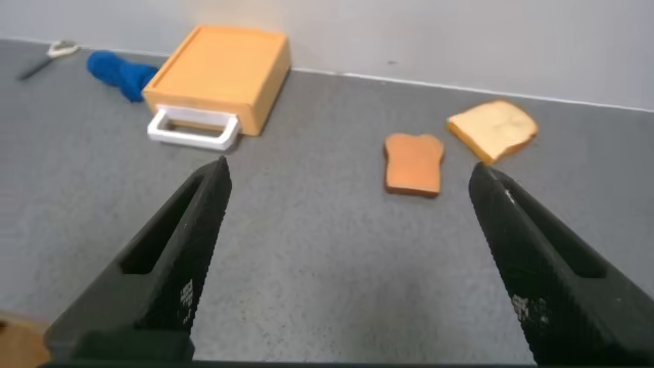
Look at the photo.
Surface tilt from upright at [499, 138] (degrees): 90
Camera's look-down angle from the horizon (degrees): 54
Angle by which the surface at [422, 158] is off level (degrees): 1
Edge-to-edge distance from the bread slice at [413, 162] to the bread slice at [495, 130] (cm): 4.7
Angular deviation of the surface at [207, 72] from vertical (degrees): 90
